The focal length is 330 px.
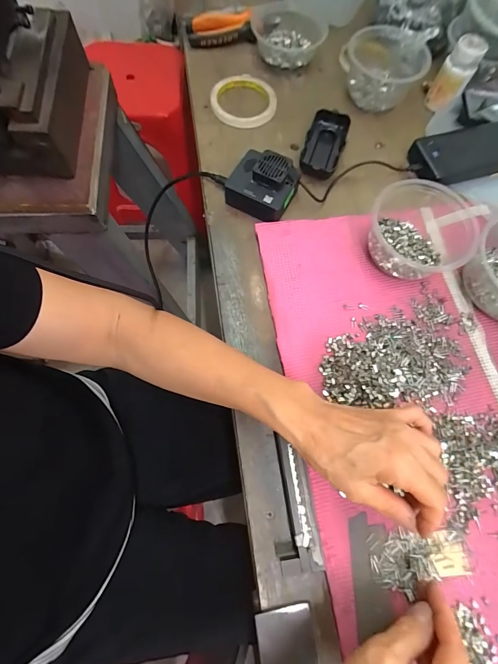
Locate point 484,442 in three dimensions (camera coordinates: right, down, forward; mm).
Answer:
(242, 113, 335)

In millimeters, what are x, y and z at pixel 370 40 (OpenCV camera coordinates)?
(189, -454, 509)

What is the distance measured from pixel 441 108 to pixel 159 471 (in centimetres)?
73.1

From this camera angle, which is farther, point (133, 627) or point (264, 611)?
point (133, 627)

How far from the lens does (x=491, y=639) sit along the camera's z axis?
282mm

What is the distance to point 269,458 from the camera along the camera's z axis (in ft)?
1.112

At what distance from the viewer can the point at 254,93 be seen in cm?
50.6

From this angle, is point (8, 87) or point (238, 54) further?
point (238, 54)

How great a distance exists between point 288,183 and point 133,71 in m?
0.717

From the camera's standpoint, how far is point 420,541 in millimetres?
304

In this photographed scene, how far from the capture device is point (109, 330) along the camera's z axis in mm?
310

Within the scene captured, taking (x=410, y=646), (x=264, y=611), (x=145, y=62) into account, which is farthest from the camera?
(x=145, y=62)

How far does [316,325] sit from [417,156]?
0.300 meters

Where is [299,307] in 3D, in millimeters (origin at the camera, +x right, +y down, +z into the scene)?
(59, -29, 383)

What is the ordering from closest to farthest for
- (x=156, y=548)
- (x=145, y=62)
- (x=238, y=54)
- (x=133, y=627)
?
(x=133, y=627), (x=156, y=548), (x=238, y=54), (x=145, y=62)

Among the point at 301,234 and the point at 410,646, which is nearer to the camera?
the point at 410,646

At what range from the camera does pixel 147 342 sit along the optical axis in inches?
11.98

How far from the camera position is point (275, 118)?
19.05 inches

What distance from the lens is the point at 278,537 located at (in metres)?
0.314

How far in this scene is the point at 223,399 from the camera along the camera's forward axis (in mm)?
290

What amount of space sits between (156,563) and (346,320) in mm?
377

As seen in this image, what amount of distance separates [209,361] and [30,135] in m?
0.380

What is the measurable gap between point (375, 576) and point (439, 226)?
40.5 centimetres
